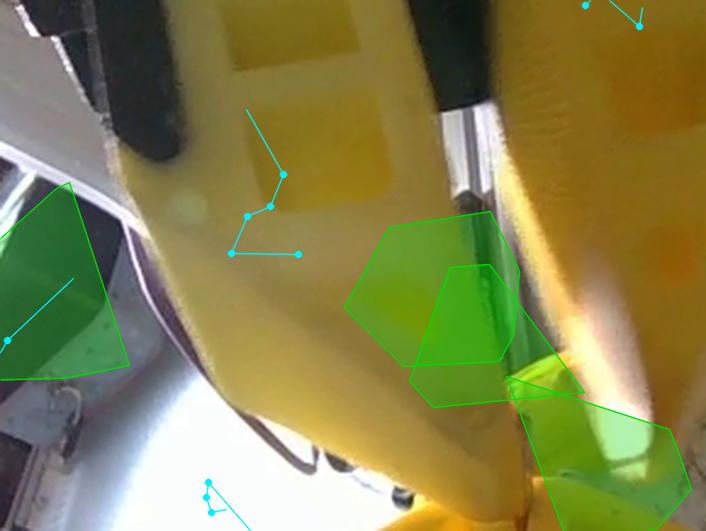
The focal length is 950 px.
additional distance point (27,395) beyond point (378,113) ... 78.7 centimeters.
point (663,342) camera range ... 7.1 centimeters.
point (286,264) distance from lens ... 7.4 centimeters.
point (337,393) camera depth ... 7.9 centimeters.
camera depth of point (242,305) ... 7.7 centimeters.
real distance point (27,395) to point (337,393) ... 83.4 centimeters.
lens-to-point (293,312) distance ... 7.4 centimeters.
